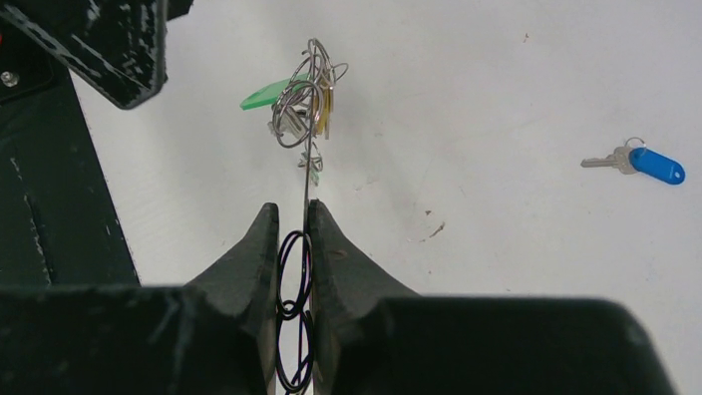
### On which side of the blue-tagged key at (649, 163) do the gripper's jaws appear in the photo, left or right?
left

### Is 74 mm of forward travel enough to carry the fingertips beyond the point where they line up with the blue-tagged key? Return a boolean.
false

